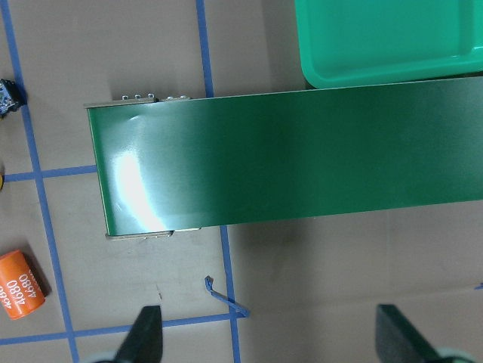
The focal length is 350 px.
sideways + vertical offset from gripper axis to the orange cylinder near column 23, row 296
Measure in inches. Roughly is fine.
Shift 12 inches to the left and 5 inches down.
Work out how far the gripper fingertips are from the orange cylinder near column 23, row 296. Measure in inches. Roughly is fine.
17 inches in a straight line.
